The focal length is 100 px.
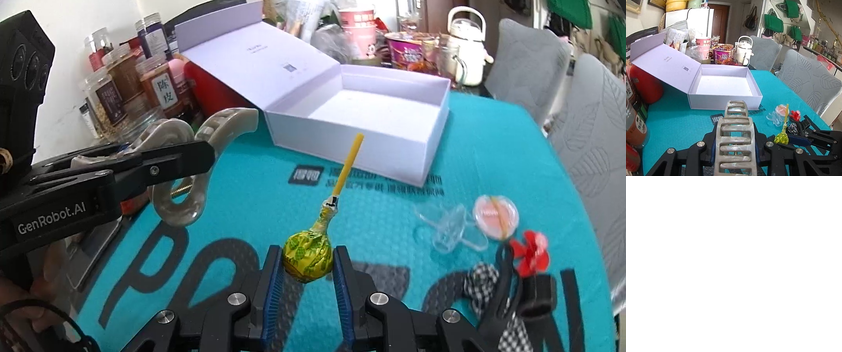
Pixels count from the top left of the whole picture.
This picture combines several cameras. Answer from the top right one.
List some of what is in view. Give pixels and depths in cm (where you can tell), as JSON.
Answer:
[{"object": "lollipop", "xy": [781, 137], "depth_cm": 14.0}, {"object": "kettle", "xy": [744, 50], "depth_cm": 61.0}, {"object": "red tin", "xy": [646, 83]}, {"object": "open white box", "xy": [724, 83], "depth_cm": 42.9}]

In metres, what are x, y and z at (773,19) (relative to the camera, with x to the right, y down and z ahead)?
(0.755, -1.353, 1.541)

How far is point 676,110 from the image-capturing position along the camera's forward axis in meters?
0.279

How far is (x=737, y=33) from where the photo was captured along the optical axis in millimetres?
3047

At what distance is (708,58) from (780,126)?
0.514 metres

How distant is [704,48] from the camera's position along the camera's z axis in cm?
50.6

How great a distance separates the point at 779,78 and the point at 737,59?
31.5 centimetres

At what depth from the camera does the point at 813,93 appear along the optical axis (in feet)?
1.491

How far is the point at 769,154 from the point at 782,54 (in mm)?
2454

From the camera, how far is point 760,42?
937 millimetres

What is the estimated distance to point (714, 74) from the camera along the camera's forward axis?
47.7 centimetres

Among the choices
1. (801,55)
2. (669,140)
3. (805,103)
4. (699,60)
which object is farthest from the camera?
(801,55)

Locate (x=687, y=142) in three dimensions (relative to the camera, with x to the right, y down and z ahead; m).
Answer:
(-0.113, 0.128, 0.202)

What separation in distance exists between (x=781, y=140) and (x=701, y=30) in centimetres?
112.7

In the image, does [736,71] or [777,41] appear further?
[777,41]

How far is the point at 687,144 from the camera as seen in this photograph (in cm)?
19.7

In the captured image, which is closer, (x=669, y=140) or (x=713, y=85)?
(x=669, y=140)

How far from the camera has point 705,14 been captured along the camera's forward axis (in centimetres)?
82.8
